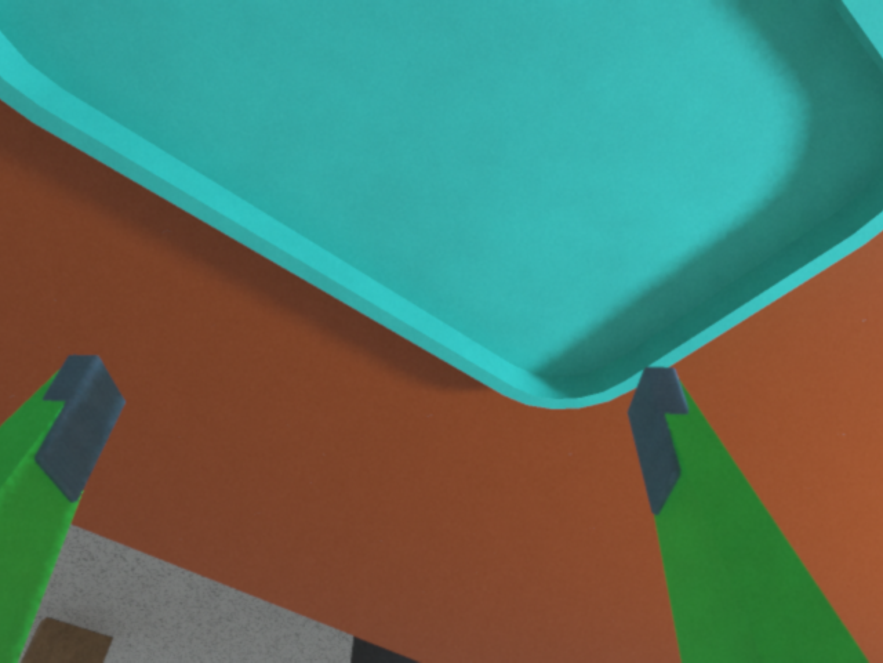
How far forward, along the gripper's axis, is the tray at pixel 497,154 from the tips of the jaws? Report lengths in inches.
5.2
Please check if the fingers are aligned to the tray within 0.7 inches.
No.
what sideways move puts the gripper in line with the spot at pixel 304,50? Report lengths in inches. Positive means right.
-1.4
